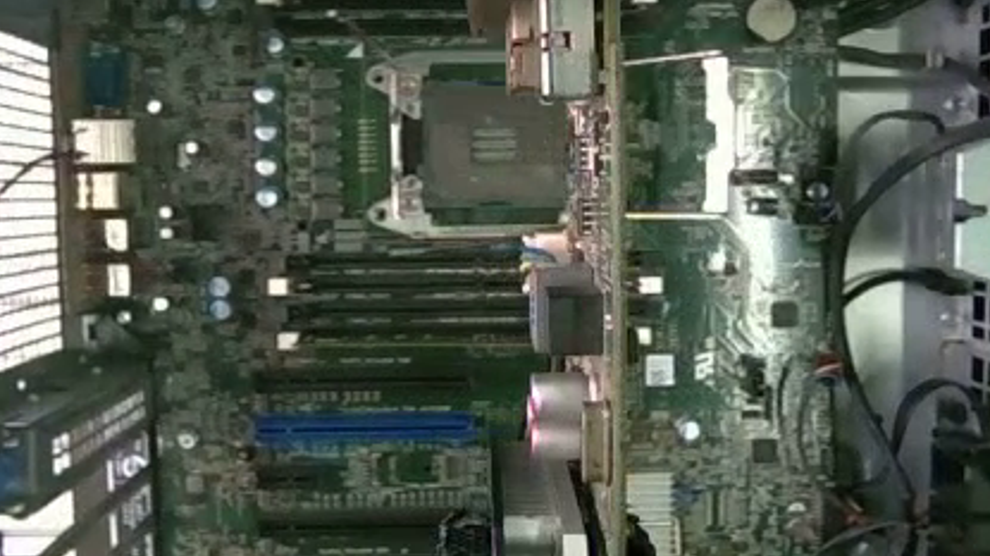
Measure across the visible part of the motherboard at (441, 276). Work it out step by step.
Real size ~ 29.6 cm
Edges: (89, 286), (819, 266)
Size in pixels = sqrt((819 - 89)**2 + (286 - 266)**2) = 730 px
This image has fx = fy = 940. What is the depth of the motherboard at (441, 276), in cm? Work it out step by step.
Depth = focal length * real size / size in pixels = 940 * 29.6 / 730 = 38.1 cm
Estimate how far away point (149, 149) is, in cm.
38.1
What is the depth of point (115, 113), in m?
0.37
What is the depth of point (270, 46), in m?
0.37
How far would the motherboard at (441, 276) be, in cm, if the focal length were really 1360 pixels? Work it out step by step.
Depth = focal length * real size / size in pixels = 1360 * 29.6 / 730 = 55.1 cm
